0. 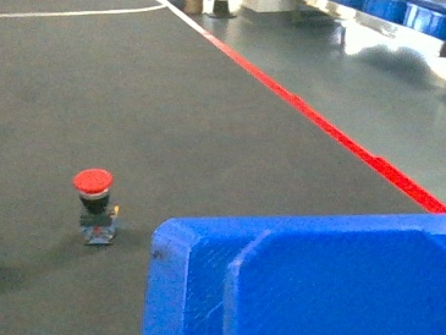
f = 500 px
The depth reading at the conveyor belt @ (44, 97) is 92.0cm.
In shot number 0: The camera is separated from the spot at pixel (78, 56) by 112.5cm.
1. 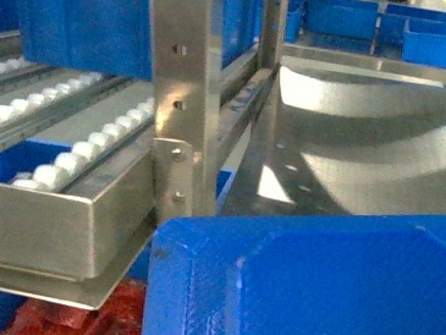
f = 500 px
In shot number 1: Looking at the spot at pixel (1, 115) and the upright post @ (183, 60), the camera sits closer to the upright post @ (183, 60).
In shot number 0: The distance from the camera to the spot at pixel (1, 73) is 101.5cm.
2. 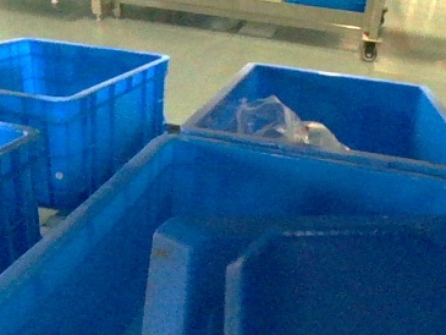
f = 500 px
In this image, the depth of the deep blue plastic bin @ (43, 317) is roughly 31.0cm.
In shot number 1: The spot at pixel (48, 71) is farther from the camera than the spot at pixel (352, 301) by 89.4cm.
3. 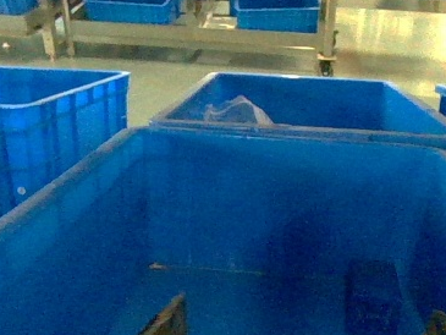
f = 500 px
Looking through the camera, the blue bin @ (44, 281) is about 30.9cm away.
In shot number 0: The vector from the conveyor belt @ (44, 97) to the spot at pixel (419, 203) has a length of 66.4cm.
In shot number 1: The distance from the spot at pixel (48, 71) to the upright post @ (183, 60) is 60.4cm.
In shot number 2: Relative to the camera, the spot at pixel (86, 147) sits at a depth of 70.5cm.
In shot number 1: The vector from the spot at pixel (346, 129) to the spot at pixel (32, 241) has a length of 57.9cm.
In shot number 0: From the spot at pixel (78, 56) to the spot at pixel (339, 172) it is 67.6cm.
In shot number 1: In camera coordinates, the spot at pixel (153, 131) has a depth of 51.3cm.
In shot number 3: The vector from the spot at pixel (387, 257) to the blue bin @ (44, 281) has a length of 34.0cm.
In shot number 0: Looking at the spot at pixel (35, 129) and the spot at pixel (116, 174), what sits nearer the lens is the spot at pixel (116, 174).
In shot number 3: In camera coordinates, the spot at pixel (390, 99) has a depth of 86.7cm.
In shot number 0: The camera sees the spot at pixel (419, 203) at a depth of 65.0cm.
